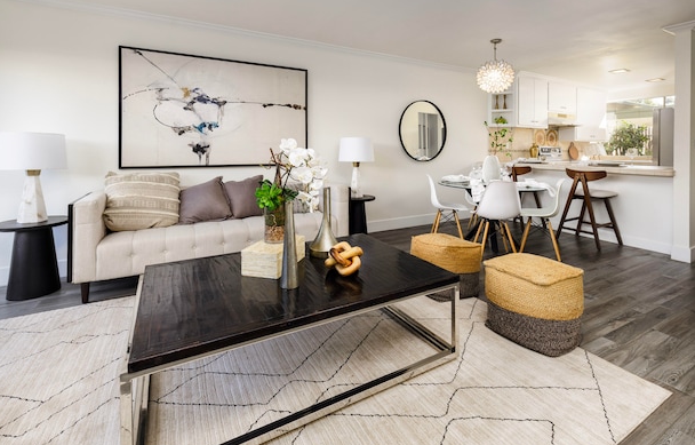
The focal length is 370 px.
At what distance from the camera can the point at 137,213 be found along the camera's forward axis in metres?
3.03

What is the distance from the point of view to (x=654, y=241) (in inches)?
157

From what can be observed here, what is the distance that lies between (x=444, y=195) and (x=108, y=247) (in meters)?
4.41

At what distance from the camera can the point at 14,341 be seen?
2.16 m

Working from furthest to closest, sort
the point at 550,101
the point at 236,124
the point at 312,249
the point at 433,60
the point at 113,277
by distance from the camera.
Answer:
the point at 550,101 > the point at 433,60 > the point at 236,124 > the point at 113,277 > the point at 312,249

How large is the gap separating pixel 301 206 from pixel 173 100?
1608 mm

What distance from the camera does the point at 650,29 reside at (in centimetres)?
380

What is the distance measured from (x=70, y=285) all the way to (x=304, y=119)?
9.02 feet

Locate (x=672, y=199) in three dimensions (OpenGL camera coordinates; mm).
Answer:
(3347, 236, -3773)

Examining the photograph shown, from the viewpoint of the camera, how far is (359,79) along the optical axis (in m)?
4.68

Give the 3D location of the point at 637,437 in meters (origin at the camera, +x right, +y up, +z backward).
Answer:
(1.09, -0.81, -1.39)

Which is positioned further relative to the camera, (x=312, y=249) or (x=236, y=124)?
(x=236, y=124)

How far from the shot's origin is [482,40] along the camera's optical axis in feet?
13.8

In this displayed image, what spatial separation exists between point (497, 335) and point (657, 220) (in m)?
3.14

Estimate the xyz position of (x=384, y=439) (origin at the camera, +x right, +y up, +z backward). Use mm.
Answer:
(140, -811, -1396)

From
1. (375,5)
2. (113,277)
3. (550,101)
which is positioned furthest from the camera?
(550,101)

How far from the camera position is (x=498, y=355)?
6.41 feet

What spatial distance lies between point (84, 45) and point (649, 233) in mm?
5919

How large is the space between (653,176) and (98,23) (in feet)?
18.6

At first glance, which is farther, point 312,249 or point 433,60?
point 433,60

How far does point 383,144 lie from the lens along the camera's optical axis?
196 inches

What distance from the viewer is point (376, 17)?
3.53 m

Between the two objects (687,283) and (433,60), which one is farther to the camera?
(433,60)
